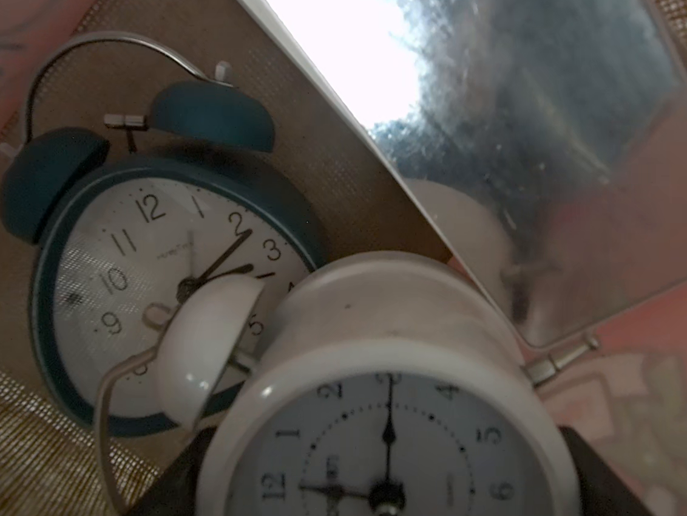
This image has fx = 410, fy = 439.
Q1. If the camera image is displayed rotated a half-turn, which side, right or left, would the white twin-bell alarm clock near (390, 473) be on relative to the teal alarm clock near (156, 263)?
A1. left

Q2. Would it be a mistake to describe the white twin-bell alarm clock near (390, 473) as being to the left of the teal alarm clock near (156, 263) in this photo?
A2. yes

